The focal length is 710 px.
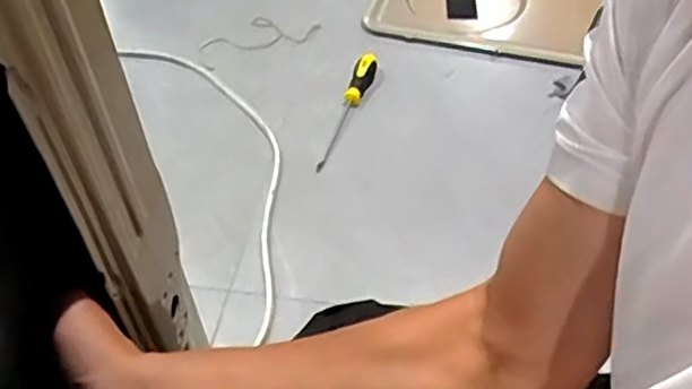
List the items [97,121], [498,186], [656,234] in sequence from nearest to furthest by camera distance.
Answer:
[656,234] < [97,121] < [498,186]

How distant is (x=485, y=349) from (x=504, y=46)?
0.88m

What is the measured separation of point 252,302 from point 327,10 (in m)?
0.60

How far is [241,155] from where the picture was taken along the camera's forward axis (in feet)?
3.41

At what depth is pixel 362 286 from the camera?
0.92m

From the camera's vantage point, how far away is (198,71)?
45.74 inches

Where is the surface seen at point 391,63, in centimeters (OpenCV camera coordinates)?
(7.3, -20.9, 114.0)

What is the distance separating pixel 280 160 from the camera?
1008mm

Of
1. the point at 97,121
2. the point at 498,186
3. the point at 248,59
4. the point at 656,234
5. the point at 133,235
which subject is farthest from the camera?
the point at 248,59

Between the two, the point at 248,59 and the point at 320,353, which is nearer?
the point at 320,353

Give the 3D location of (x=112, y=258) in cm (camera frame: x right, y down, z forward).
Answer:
(-13.9, 3.8, 42.2)

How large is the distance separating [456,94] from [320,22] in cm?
28.6

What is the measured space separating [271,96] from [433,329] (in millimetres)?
770

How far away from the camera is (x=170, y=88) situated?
1124 mm

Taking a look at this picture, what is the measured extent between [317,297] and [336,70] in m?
0.42

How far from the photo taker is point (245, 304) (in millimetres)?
870

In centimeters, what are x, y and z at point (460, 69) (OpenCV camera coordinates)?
(18.3, -19.9, 113.3)

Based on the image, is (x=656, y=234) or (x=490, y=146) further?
(x=490, y=146)

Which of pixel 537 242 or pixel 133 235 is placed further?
pixel 133 235

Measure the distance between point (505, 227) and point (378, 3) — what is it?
47.3cm

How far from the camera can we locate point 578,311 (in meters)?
0.35

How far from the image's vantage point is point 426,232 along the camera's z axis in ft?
3.17

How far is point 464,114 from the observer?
1081 millimetres
